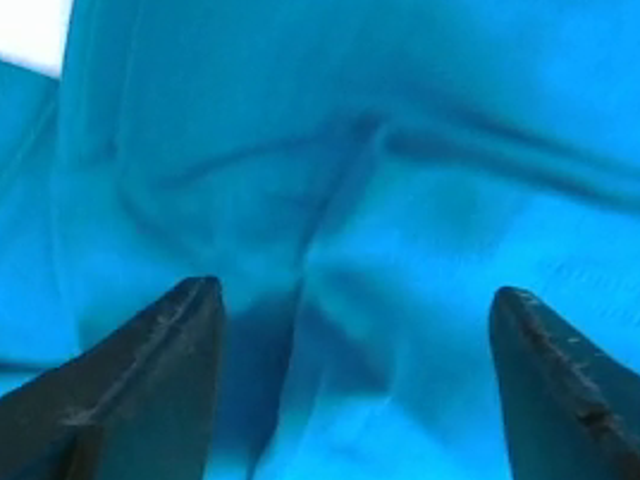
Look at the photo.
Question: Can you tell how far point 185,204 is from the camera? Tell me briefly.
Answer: 157mm.

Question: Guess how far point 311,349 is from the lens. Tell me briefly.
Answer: Its depth is about 169mm.

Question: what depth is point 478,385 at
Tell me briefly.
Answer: 177mm or so.

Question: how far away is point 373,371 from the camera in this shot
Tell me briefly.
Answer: Somewhere near 170mm.

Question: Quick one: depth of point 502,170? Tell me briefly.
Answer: 162mm.

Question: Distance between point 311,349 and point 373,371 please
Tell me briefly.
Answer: Roughly 12mm.

